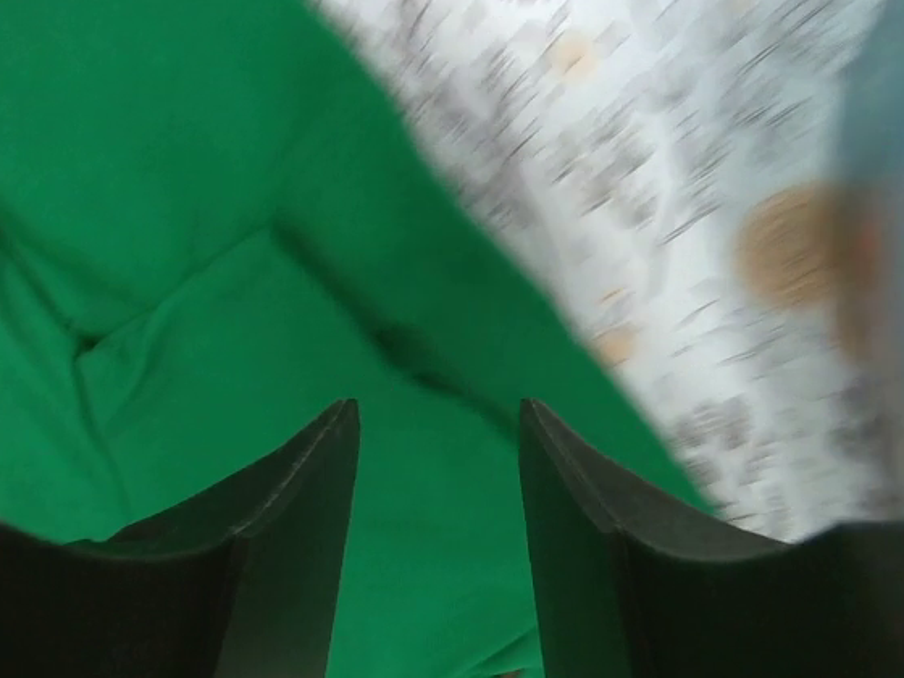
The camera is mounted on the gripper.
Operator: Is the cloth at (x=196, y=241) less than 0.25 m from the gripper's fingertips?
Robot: Yep
